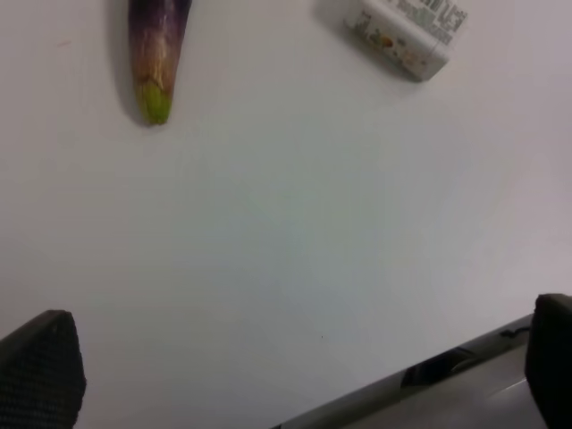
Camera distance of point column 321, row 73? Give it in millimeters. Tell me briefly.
About 400mm from the camera.
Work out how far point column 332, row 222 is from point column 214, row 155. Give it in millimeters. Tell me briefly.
Best guess: 97mm.
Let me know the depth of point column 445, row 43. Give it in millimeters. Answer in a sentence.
The depth is 371mm.
